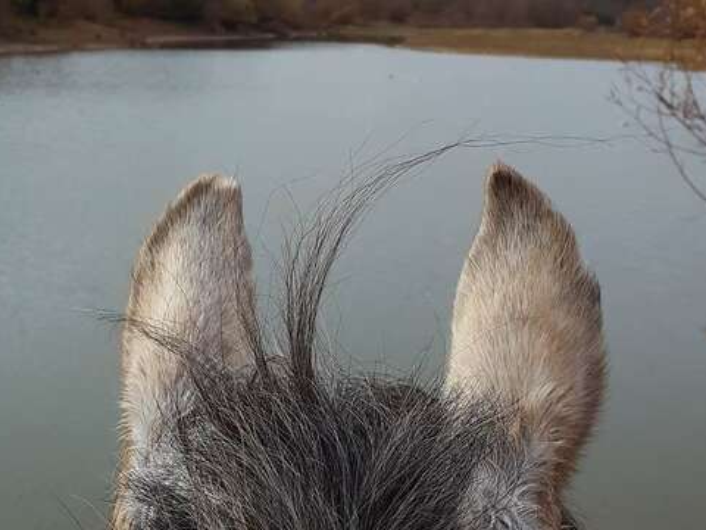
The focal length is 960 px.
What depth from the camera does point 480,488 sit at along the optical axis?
1023 mm

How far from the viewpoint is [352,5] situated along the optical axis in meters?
25.7

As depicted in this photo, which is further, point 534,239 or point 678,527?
point 678,527

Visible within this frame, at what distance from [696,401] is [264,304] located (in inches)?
209

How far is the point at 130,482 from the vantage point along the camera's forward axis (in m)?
1.03

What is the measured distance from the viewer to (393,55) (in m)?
28.0

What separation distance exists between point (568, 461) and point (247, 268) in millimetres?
486

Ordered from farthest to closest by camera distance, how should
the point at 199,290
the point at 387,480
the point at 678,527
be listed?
the point at 678,527, the point at 199,290, the point at 387,480

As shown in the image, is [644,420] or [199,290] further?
[644,420]

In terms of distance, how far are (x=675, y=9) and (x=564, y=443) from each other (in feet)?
16.0

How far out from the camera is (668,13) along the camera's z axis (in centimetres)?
568

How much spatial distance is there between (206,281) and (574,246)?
0.49m

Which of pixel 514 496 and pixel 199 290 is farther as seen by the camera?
pixel 199 290

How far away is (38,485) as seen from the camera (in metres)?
5.02

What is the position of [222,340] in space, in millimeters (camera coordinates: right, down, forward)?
(-165, 96, 1213)

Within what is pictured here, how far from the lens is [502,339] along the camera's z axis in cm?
122

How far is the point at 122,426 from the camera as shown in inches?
49.1

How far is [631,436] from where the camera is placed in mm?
6205

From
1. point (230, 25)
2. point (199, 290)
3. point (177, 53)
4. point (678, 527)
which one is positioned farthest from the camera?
point (230, 25)

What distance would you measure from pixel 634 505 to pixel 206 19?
3648 centimetres

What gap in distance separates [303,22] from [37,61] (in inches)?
674

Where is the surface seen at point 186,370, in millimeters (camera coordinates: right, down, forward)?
(-200, 126, 1148)

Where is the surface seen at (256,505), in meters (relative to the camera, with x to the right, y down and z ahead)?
(-0.09, 0.23, 0.93)
